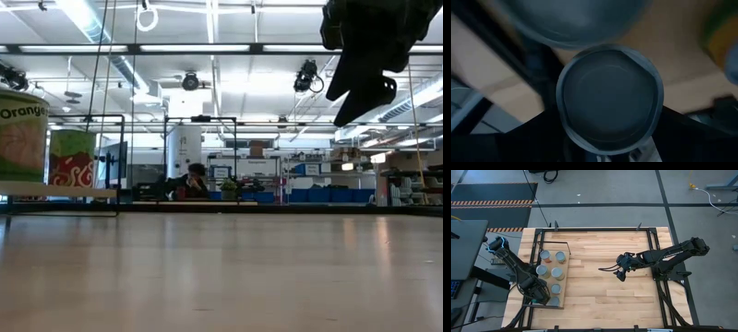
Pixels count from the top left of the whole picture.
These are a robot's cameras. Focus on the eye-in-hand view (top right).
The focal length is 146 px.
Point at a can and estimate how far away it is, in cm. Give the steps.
Pixel: (609, 97)
Edge pixels: (558, 108), (663, 90)
Size in pixels = √((663 - 558)² + (108 - 90)²) = 107 px
Real size ≈ 6.2 cm
Distance = focal length × real size / size in pixels = 146 × 6.2 / 107 = 8.5 cm
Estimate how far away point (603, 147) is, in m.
0.09
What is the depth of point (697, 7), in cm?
14.5
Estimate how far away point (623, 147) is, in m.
0.09
